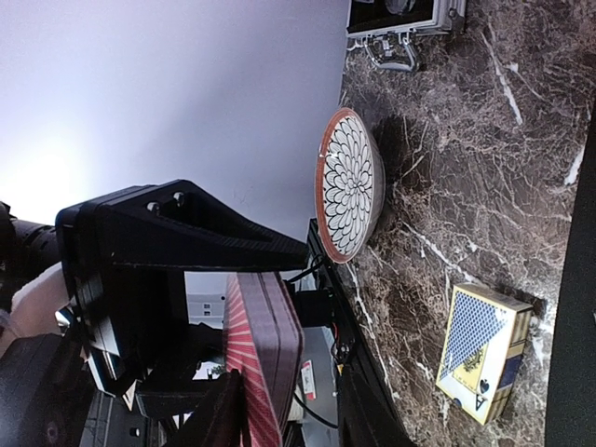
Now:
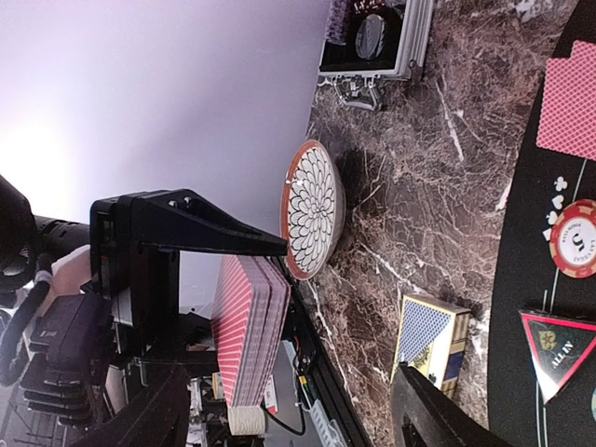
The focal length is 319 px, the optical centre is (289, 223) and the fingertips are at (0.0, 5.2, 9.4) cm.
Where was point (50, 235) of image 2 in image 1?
[32, 246]
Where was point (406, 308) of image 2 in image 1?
[456, 301]
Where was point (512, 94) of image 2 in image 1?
[577, 41]
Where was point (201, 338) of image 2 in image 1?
[214, 356]
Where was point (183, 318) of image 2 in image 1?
[193, 331]
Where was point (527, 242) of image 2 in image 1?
out of view
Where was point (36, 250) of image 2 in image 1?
[15, 266]
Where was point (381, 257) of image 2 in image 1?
[426, 238]
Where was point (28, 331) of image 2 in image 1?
out of view
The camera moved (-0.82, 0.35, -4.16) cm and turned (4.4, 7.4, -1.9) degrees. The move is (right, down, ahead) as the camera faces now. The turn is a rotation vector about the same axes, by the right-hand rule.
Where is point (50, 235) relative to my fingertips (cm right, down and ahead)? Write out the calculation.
Match in image 1: (32, 246)
Lens distortion: too large to triangulate
Depth by eye ≈ 16.4 cm
Right of the camera ≈ -15.2 cm
Down from the camera ≈ 0.7 cm
Offset = (right, down, depth) - fingertips = (-15.2, 0.7, 16.4) - (0.0, 5.2, 9.4) = (-15.2, -4.5, 7.0) cm
Would closing now pinch that exact spot? no
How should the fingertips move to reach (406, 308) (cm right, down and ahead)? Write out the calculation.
Match in image 1: (456, 301)
Lens distortion: too large to triangulate
Depth by eye ≈ 26.4 cm
Right of the camera ≈ 10.4 cm
Down from the camera ≈ 7.5 cm
Offset = (right, down, depth) - fingertips = (10.4, 7.5, 26.4) - (0.0, 5.2, 9.4) = (10.4, 2.3, 17.0) cm
Would closing now pinch that exact spot? no
